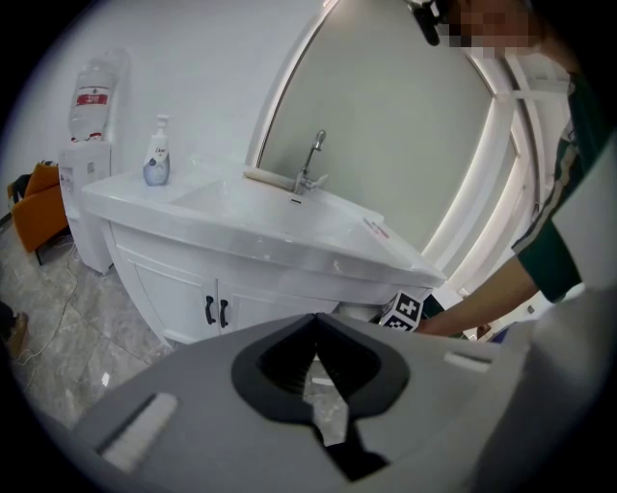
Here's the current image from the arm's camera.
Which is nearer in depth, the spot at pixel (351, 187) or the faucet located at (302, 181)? Closer: the faucet located at (302, 181)
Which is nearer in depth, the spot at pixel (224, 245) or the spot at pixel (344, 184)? Closer: the spot at pixel (224, 245)
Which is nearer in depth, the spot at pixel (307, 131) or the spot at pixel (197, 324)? Closer: the spot at pixel (197, 324)
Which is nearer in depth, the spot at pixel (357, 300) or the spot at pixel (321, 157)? Closer: the spot at pixel (357, 300)
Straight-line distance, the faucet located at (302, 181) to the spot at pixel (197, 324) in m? Looks like 0.619 m.
